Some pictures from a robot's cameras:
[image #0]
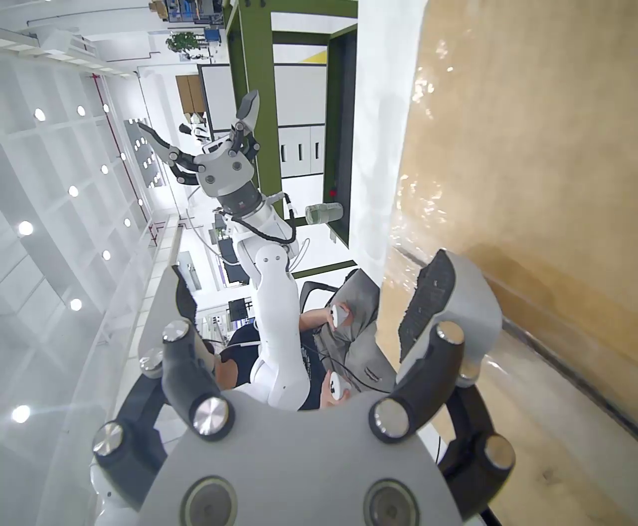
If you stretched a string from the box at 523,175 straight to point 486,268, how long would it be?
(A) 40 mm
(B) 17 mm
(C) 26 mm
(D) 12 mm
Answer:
A
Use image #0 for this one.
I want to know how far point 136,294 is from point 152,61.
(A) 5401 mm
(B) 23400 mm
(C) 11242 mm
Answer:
A
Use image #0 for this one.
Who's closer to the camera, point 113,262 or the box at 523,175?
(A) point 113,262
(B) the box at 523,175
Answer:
B
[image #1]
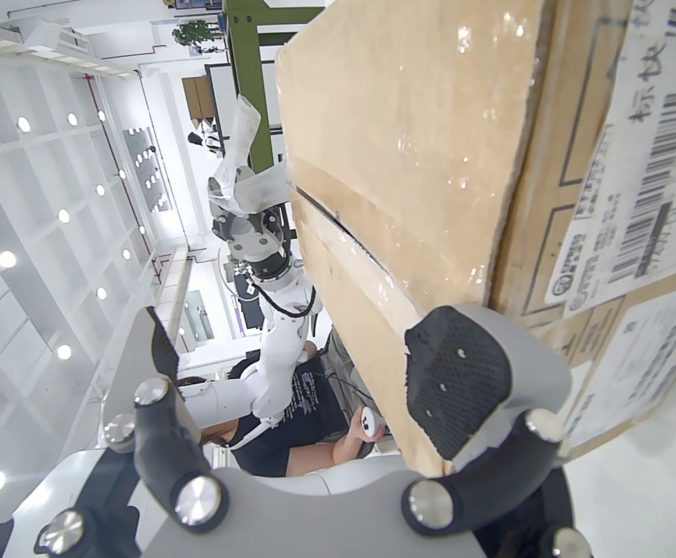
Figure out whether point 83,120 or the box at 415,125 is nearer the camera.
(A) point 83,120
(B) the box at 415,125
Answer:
B
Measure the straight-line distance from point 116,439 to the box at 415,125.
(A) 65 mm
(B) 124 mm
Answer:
B
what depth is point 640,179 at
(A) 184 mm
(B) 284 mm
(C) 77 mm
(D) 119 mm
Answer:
C
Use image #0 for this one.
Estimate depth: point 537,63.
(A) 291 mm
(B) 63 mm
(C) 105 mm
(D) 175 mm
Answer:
B
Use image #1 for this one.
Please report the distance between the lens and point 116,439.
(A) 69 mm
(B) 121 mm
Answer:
A
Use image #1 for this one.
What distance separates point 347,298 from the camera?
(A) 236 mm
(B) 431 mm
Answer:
A
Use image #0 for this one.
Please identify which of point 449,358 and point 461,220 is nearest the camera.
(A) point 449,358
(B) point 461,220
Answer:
A
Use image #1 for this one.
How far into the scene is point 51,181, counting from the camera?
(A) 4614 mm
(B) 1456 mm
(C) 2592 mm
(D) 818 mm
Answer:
A
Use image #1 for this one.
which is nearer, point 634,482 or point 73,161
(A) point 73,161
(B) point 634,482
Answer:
B
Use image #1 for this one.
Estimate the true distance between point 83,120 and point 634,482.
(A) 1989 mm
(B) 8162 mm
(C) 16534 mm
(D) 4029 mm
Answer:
B
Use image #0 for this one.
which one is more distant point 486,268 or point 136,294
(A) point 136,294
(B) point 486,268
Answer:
A
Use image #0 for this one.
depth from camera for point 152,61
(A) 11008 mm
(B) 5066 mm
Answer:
B
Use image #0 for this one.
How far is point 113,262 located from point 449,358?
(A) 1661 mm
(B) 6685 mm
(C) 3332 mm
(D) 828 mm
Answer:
B
